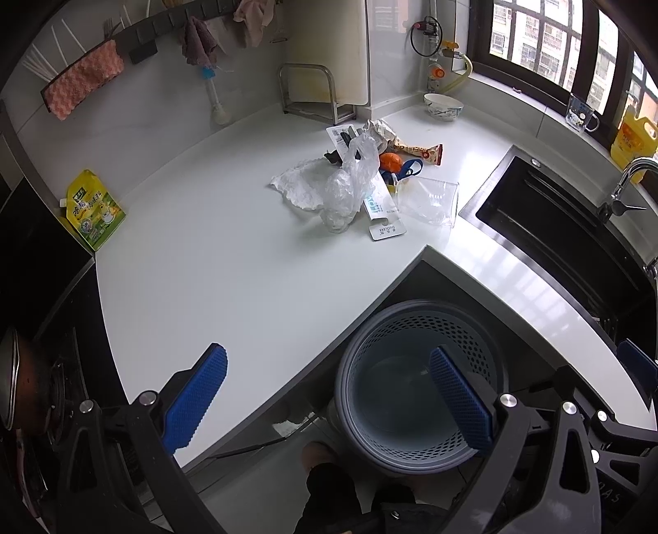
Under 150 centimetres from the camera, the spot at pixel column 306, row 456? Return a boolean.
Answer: True
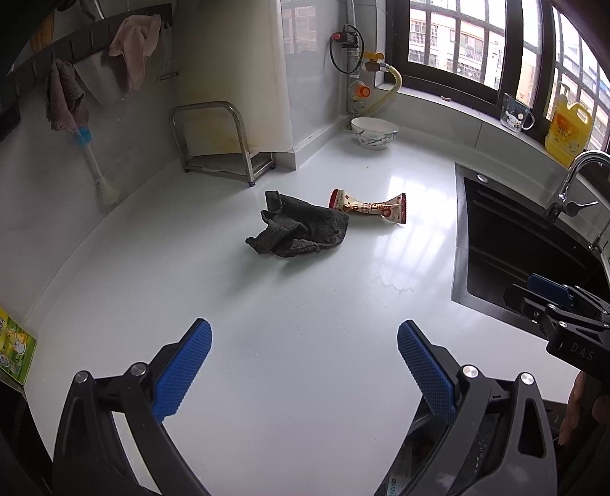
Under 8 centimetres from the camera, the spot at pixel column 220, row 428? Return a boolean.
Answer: False
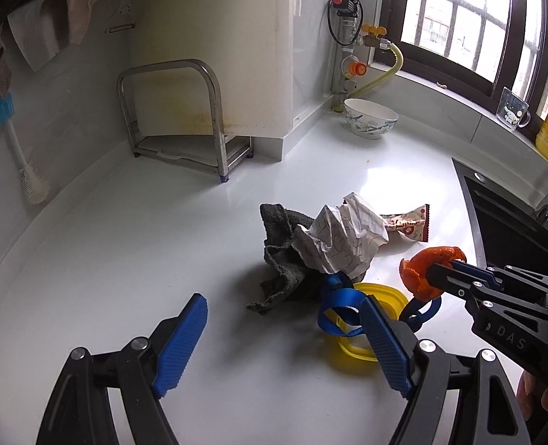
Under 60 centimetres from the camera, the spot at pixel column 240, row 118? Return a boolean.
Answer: True
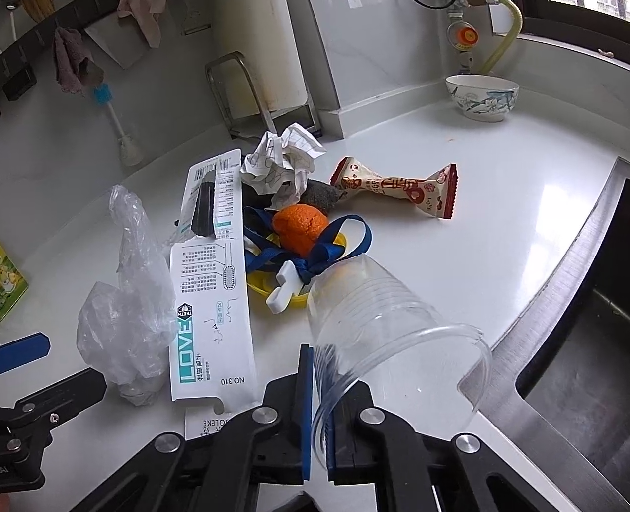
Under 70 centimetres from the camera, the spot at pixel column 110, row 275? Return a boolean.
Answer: True
